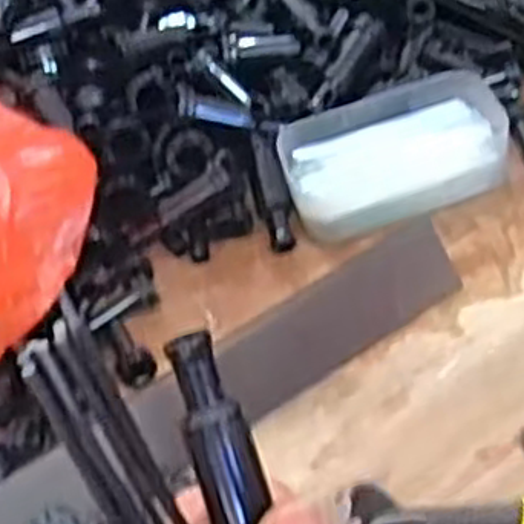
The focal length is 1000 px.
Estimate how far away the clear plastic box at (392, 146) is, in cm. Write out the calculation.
Endpoints: (289, 191), (508, 118)
True size: about 12.6 cm
Size in pixels = sqrt((508 - 289)^2 + (191 - 118)^2) = 231 px
Depth = focal length * true size / size in pixels = 1000 * 12.6 / 231 = 54.5 cm
